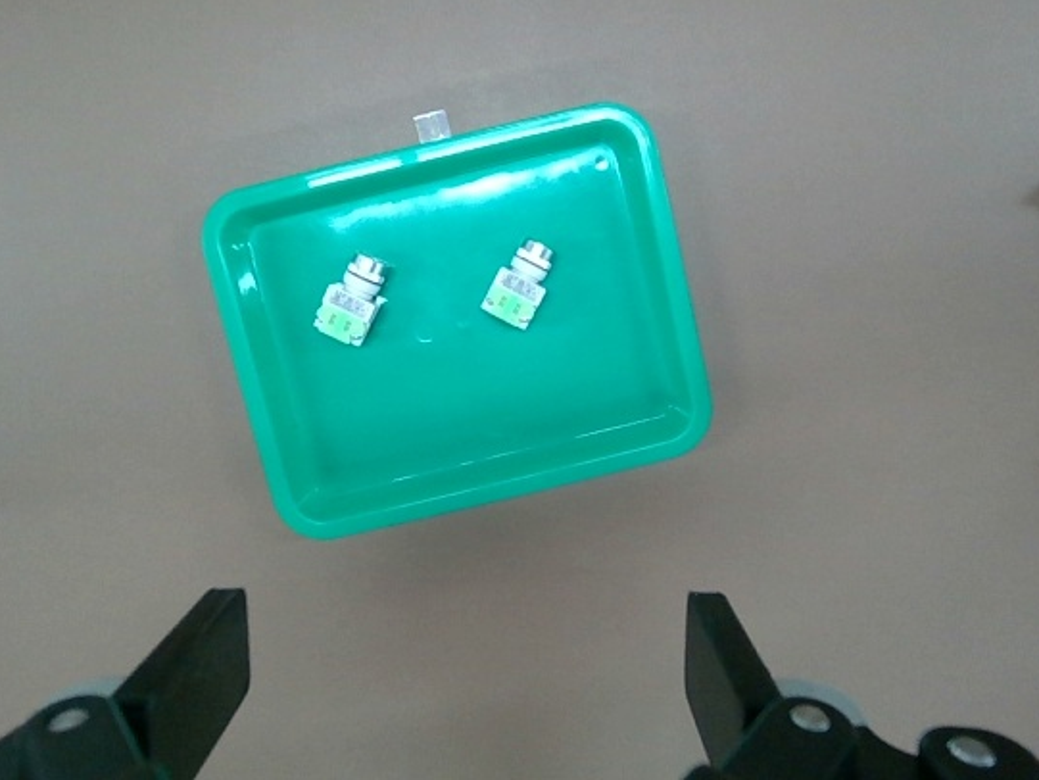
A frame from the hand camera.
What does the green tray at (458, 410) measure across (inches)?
Roughly 13.0 in.
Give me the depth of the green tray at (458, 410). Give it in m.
Roughly 0.574 m.
